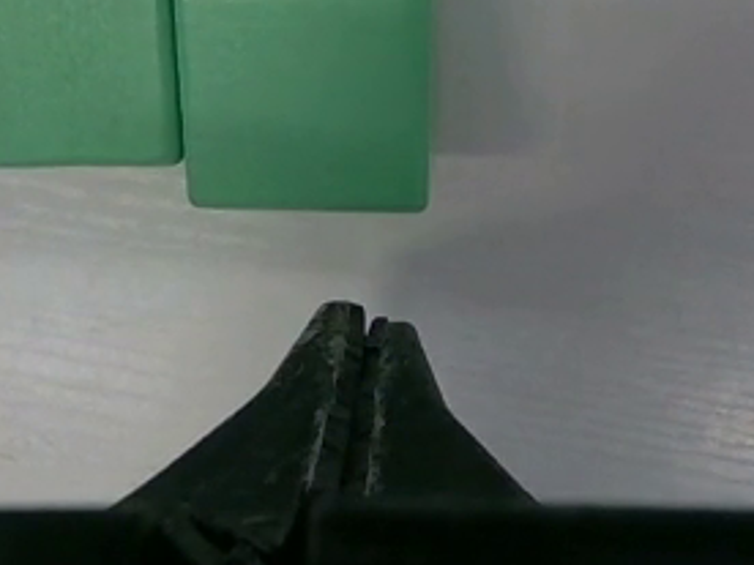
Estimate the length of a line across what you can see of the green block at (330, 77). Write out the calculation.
True size ≈ 2.9 cm
Edge pixels: (181, 77), (430, 77)
Size in pixels = 430 - 181 = 249 px
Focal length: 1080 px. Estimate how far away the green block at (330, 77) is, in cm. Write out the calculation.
Depth = focal length * true size / size in pixels = 1080 * 2.9 / 249 = 12.6 cm
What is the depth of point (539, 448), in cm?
17.4
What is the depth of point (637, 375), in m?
0.169
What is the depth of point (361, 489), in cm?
8.5
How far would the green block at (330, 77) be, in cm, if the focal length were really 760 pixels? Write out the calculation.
Depth = focal length * true size / size in pixels = 760 * 2.9 / 249 = 8.9 cm
